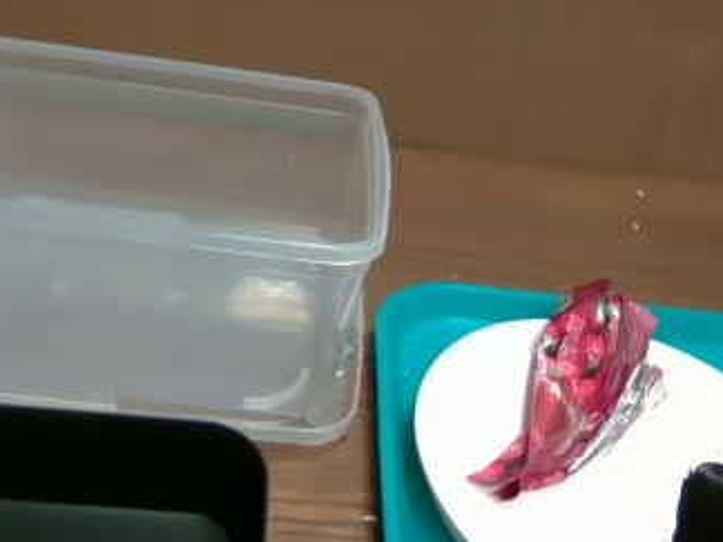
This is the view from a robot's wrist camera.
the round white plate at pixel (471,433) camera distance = 0.325 metres.
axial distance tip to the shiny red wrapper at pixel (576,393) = 0.195 metres.
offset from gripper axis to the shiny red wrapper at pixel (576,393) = Right 0.111 metres, down 0.138 metres.
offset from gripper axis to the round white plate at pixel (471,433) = Right 0.062 metres, down 0.150 metres.
